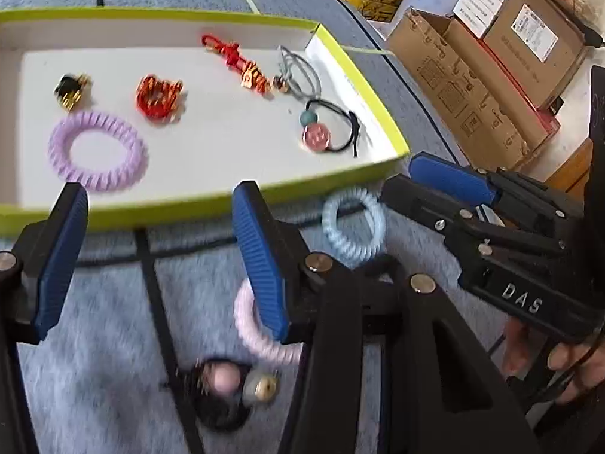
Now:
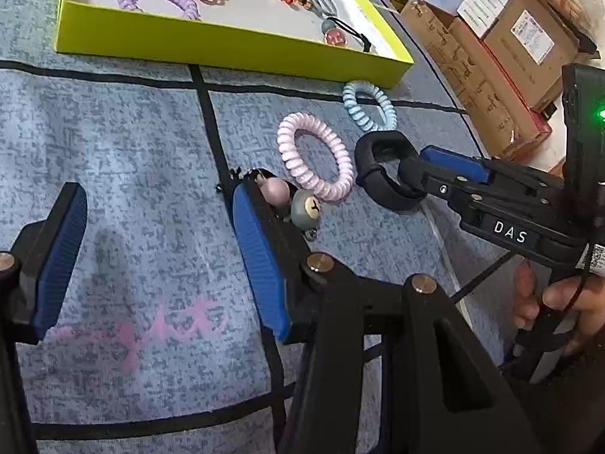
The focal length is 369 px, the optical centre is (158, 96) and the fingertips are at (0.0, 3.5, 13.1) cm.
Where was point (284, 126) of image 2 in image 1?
[241, 296]
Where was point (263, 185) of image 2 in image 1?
[209, 379]
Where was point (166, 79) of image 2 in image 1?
[106, 255]
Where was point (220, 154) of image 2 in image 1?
[167, 338]
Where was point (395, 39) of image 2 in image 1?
[387, 118]
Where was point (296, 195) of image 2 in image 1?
[248, 377]
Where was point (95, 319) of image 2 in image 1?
out of view
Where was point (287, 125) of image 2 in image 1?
[245, 295]
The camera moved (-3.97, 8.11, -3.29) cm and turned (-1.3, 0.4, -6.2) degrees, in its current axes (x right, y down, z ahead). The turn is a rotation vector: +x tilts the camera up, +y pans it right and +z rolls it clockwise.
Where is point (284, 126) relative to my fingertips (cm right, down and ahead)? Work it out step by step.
Same point in image 1: (241, 296)
Lens distortion: too large to triangulate
Depth by eye ~ 19.4 cm
Right of the camera ~ 6.9 cm
Down from the camera ~ 1.7 cm
From the fingertips = (right, down, depth) - fingertips = (6.9, 1.7, 19.4) - (0.0, 3.5, 13.1) = (6.9, -1.8, 6.3) cm
Between the fingers? no
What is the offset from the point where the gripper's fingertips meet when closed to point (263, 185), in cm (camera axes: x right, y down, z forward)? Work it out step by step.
Same point in image 1: (209, 379)
Lens distortion: too large to triangulate
Depth by eye ~ 16.1 cm
Right of the camera ~ 4.9 cm
Down from the camera ~ 4.1 cm
From the fingertips = (right, down, depth) - fingertips = (4.9, 4.1, 16.1) - (0.0, 3.5, 13.1) = (4.9, 0.6, 3.0) cm
Between the fingers? no
